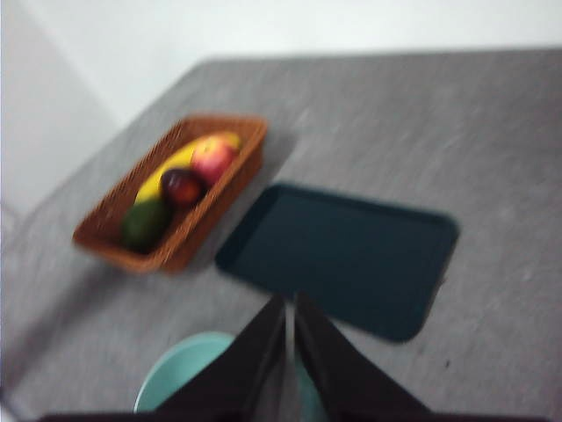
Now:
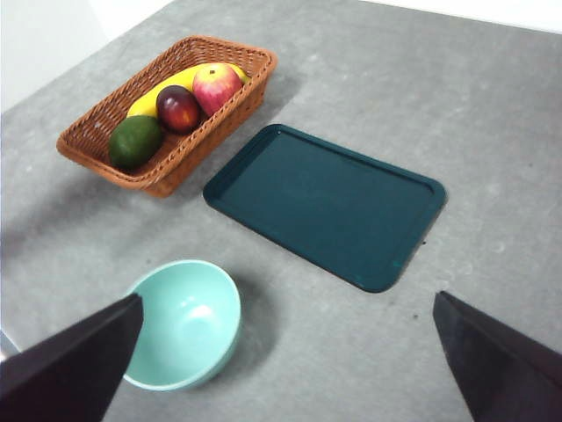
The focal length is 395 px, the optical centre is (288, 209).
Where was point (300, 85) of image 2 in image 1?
[295, 143]
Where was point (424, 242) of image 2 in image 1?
[444, 280]
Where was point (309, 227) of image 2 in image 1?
[323, 282]
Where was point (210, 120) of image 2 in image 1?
[211, 193]
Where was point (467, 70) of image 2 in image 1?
[455, 100]
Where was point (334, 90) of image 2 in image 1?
[328, 142]
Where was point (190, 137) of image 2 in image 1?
[195, 211]
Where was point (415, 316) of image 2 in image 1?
[448, 363]
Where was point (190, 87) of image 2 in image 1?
[189, 164]
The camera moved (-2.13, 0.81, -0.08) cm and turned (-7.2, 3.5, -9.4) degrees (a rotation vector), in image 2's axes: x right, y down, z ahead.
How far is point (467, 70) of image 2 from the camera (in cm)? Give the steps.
Match in image 1: (455, 100)
Lens distortion: small
With the camera's turn undone = (455, 100) rotated by (7.2, -3.5, 9.4) degrees = (453, 76)
Disparity in x = 453 - 467 = -14 px
Pixels from centre = 453 - 288 = 165 px
Depth = (focal length * move right - pixels from centre * move ahead) / disparity = (395 * (-2.13) - 165 * (-0.08)) / (-14) = (-841.35 - (-13.2)) / (-14) = -828.15 / (-14) = 59.2 cm
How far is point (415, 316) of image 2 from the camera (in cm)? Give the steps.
Match in image 1: (448, 363)
Lens distortion: small
With the camera's turn undone = (448, 363) rotated by (7.2, -3.5, 9.4) degrees = (393, 326)
Disparity in x = 393 - 415 = -22 px
Pixels from centre = 393 - 288 = 105 px
Depth = (focal length * move right - pixels from centre * move ahead) / disparity = (395 * (-2.13) - 105 * (-0.08)) / (-22) = (-841.35 - (-8.4)) / (-22) = -832.95 / (-22) = 37.9 cm
